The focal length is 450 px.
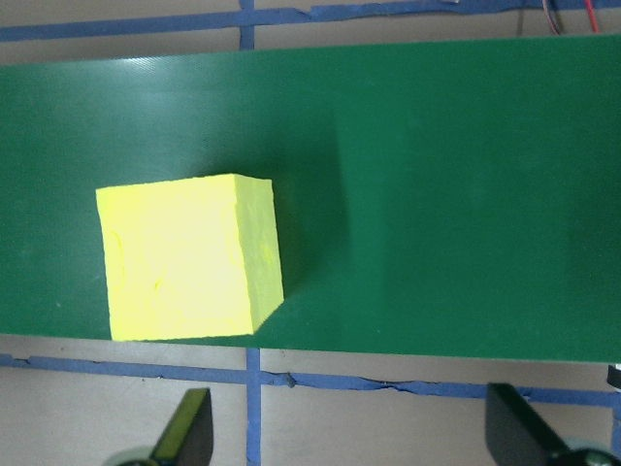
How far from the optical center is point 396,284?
0.223 m

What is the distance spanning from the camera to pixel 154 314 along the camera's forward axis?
0.562ft

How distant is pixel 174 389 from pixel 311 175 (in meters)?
0.204

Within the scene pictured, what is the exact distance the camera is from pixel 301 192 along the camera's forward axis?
22.6 centimetres

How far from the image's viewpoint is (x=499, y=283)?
8.52 inches

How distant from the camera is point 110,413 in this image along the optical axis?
33.8cm

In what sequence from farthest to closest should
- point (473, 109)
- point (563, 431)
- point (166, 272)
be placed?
point (563, 431), point (473, 109), point (166, 272)

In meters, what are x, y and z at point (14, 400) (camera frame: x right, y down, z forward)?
(-0.235, 0.132, 0.349)

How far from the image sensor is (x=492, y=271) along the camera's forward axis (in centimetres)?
21.7

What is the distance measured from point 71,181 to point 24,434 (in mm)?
236

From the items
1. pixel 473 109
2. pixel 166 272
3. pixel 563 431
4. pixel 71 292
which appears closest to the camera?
pixel 166 272

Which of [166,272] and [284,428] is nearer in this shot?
[166,272]

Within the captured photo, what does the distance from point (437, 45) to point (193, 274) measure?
15.1 centimetres

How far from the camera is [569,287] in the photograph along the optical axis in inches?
8.35

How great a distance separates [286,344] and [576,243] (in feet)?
0.489

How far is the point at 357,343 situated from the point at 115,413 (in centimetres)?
21.8

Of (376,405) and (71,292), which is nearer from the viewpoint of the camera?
(71,292)

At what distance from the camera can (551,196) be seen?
0.210 metres

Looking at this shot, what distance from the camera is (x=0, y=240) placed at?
253mm

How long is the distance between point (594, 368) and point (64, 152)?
34.1cm

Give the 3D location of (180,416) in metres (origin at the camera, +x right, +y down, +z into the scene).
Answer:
(-0.037, 0.051, 0.125)

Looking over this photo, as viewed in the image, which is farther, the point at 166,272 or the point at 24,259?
the point at 24,259

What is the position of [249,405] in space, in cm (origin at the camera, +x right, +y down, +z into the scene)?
(-4.6, 12.4, 32.0)
